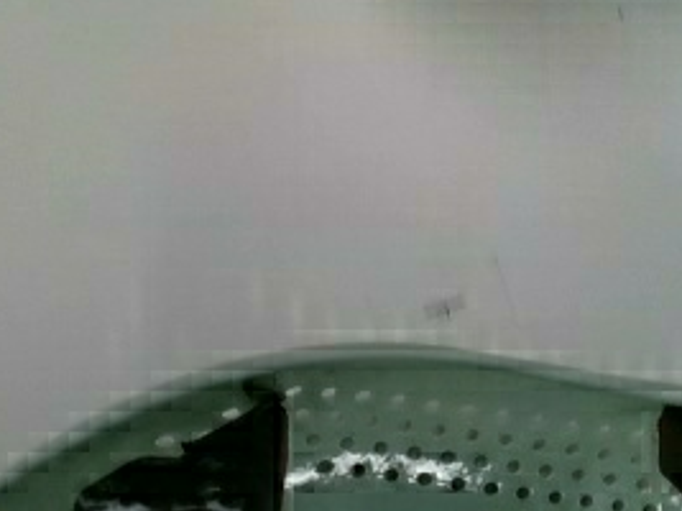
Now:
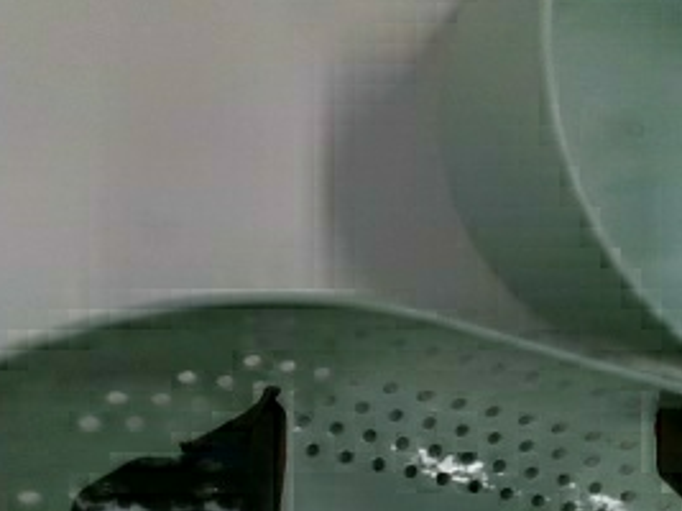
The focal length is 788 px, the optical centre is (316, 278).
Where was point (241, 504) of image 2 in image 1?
on the gripper
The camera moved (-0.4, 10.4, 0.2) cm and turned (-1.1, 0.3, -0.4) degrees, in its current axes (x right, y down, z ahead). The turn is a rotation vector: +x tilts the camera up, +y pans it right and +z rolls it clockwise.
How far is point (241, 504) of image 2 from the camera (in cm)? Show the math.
Match in image 1: it moves with the camera, so can't triangulate
Estimated depth ~ 11.0 cm
